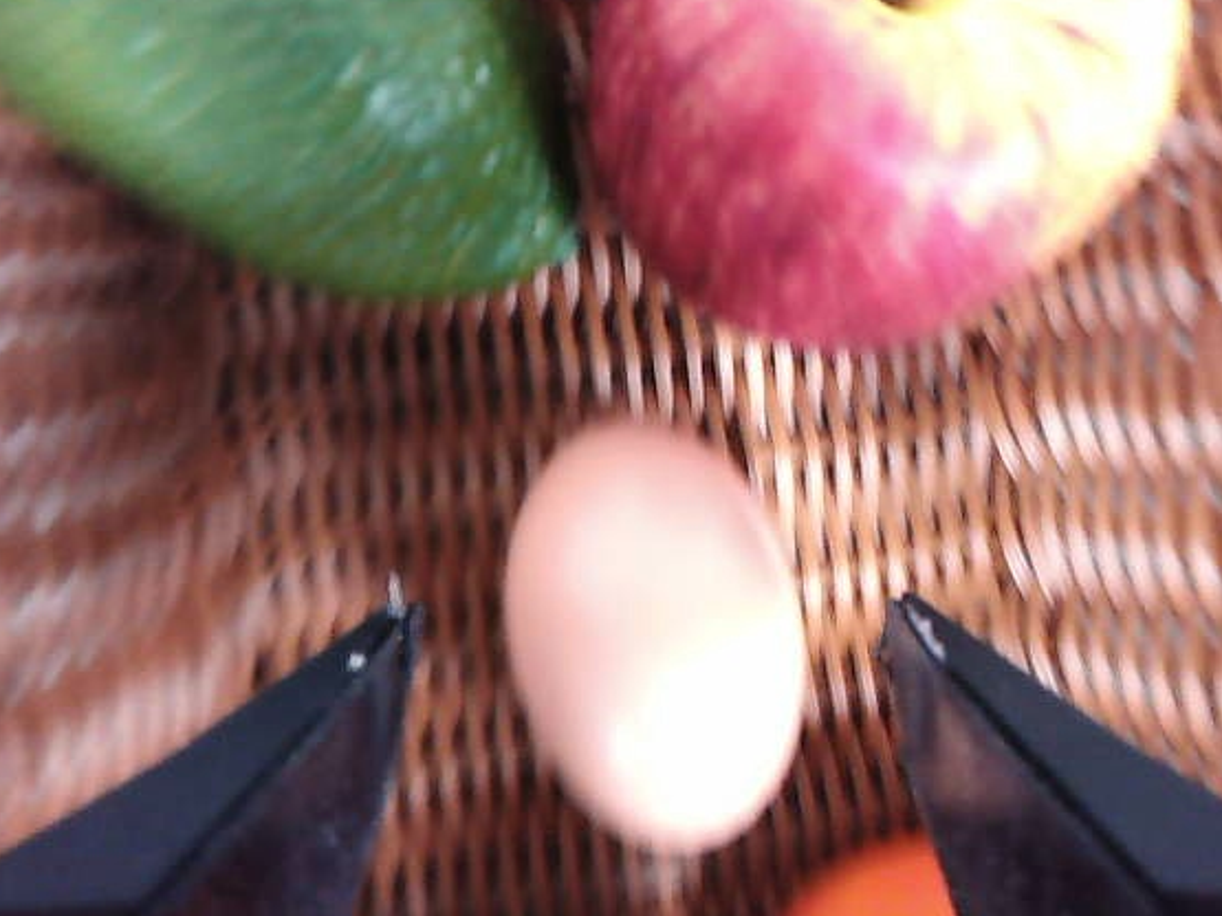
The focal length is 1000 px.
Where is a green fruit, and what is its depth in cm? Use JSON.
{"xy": [254, 38], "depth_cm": 11.0}
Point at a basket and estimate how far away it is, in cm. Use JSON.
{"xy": [197, 454], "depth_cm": 15.8}
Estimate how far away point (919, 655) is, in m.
0.110
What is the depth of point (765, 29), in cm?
10.0
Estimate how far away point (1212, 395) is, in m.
0.142
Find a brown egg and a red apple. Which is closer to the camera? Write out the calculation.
Brown egg: at (657, 637), depth ~ 13.5 cm
Red apple: at (881, 80), depth ~ 9.9 cm
Depths: 9.9 < 13.5
Closer: red apple
